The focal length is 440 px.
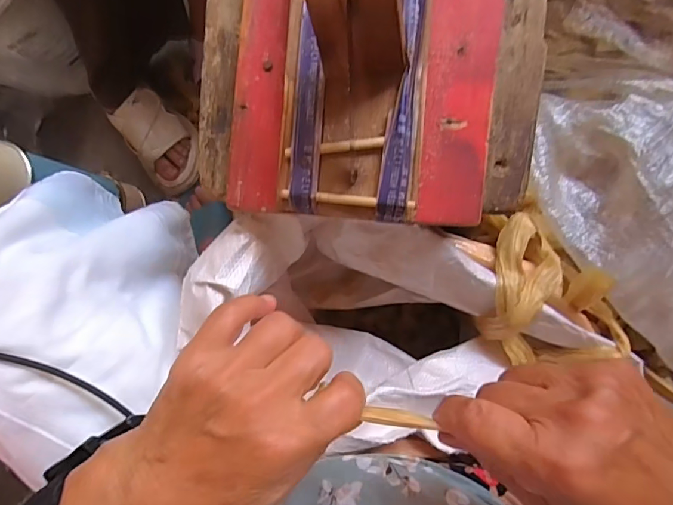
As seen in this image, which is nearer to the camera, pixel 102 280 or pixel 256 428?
pixel 256 428

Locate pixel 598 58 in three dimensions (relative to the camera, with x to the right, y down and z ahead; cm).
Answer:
(28.1, -20.9, 51.0)

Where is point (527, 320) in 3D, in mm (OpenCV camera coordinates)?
(169, 62, 404)

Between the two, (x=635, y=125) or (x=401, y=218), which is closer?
(x=401, y=218)

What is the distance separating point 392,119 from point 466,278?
0.181 m

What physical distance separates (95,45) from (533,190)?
570 millimetres

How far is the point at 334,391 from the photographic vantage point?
0.215 m

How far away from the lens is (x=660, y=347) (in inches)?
16.99

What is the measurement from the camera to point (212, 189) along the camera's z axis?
317mm

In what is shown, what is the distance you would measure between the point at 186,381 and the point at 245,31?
0.233 meters

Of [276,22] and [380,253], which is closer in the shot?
[276,22]

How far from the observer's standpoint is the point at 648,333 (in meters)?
0.431

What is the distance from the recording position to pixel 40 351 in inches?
11.07

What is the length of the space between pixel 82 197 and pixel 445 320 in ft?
1.389

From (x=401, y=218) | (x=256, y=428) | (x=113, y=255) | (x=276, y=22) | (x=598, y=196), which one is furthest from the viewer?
(x=598, y=196)

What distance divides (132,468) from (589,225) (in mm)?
424

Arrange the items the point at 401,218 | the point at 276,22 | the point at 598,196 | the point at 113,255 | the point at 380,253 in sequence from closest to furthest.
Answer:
the point at 401,218 → the point at 276,22 → the point at 113,255 → the point at 380,253 → the point at 598,196

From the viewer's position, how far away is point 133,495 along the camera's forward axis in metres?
0.198

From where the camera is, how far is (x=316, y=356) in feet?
0.735

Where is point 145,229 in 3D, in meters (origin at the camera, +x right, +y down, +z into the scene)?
(-0.170, -0.020, 0.380)

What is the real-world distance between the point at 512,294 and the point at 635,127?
0.614ft

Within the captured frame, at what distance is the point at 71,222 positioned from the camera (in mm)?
372

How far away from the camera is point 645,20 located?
19.60 inches
